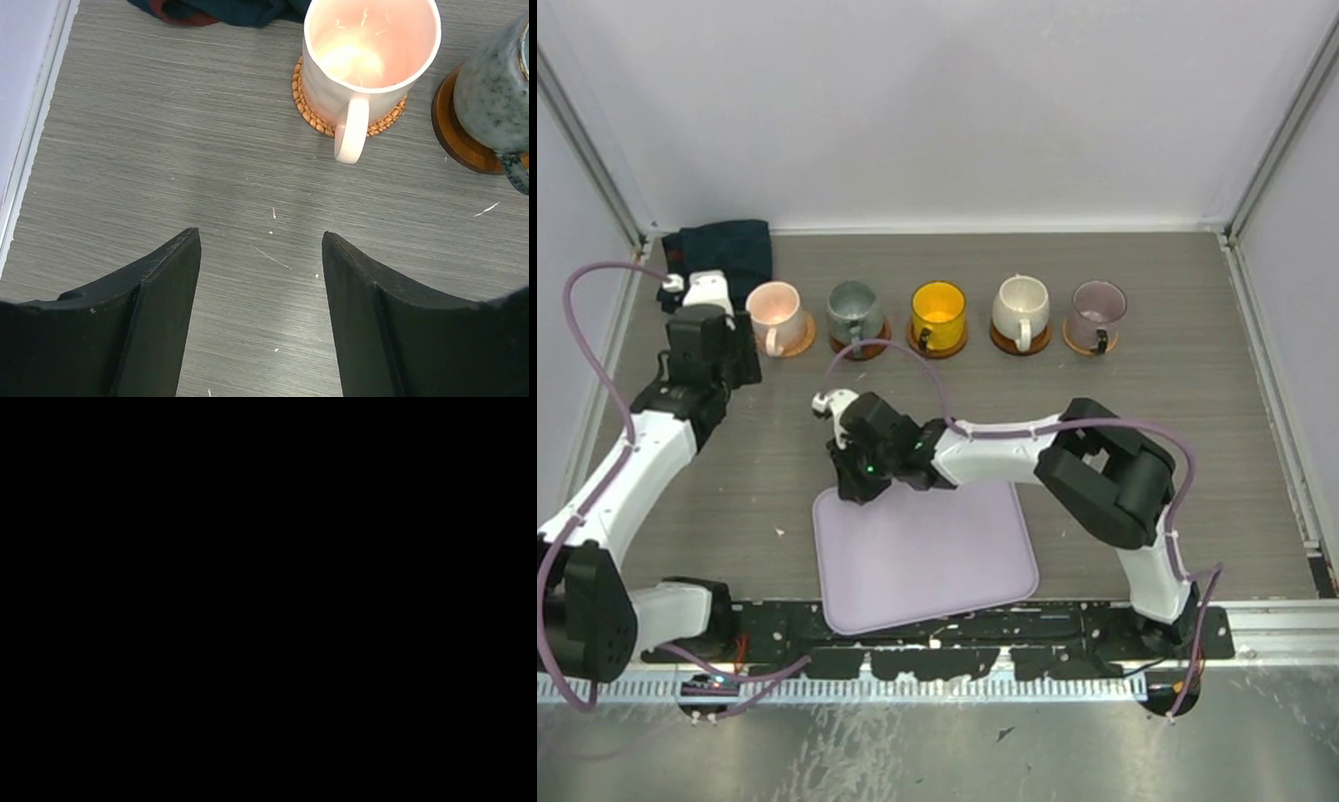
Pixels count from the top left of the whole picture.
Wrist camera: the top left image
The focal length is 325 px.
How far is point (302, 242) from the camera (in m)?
0.29
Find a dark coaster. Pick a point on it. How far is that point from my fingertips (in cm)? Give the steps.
Where the fingertips would meet: pixel (259, 236), depth ~ 14.9 cm
Dark coaster: pixel (450, 132), depth ~ 27.9 cm
Ahead = object depth - fingertip depth = 27.9 - 14.9 = 13.0 cm
Right of the fingertips ~ 16.4 cm
Down from the fingertips ~ -7.5 cm
Total distance = sqrt(ahead**2 + right**2 + down**2) = sqrt(13.0**2 + 16.4**2 + (-7.5)**2) = 22.2 cm
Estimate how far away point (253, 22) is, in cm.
30.9
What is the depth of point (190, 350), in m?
0.28
